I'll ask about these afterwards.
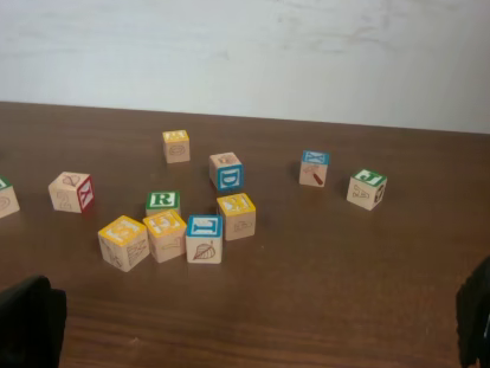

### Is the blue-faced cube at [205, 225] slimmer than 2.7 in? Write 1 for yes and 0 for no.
1

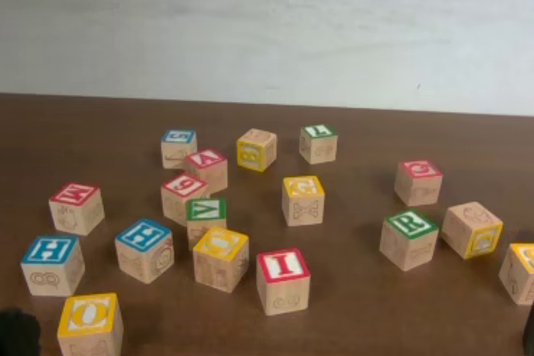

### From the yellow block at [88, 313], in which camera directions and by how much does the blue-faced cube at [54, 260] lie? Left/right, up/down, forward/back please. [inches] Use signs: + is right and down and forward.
(-1.5, -0.9, 1.6)

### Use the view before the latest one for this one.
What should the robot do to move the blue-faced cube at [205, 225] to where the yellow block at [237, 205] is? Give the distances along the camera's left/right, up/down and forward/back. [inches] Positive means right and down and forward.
(1.1, -0.6, 1.2)

